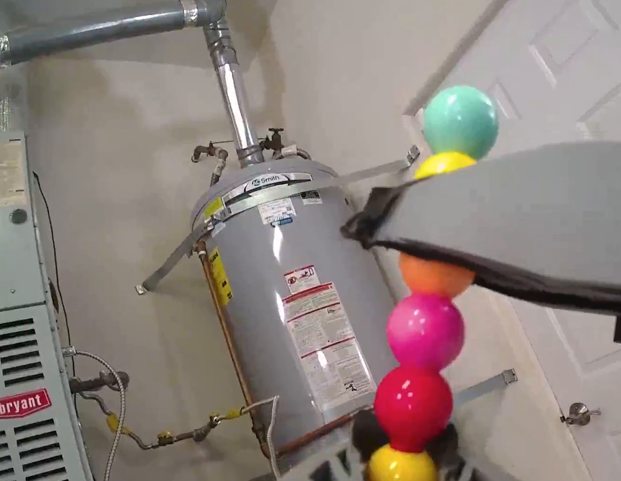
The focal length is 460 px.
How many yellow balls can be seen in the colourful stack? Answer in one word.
Two
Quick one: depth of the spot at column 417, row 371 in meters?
0.10
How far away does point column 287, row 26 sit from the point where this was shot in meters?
2.47
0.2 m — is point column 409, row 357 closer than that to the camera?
Yep.
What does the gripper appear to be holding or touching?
It appears to be holding a column of glossy, brightly coloured balls.
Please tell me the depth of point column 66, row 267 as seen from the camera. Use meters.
1.88
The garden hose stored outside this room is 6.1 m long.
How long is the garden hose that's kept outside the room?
6.1 m
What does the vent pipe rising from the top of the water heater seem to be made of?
It seems to be made of shiny metal.
